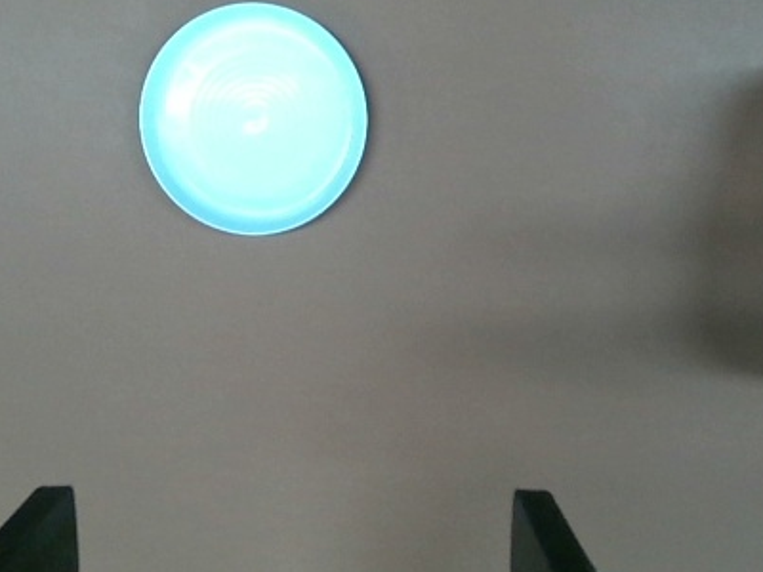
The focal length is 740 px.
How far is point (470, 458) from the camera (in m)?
0.648
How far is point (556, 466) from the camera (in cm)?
64.5
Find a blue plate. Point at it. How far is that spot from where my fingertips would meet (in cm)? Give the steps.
Where the fingertips would meet: at (293, 531), depth ≈ 16.4 cm
Blue plate: at (254, 105), depth ≈ 60.2 cm
Forward = object depth - fingertip depth = 60.2 - 16.4 = 43.8 cm
Right of the fingertips ≈ -5.9 cm
Down from the fingertips ≈ -18.1 cm
Distance = √(forward² + right² + down²) = √(43.8² + (-5.9)² + (-18.1)²) = 47.8 cm
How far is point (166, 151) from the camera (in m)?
0.609
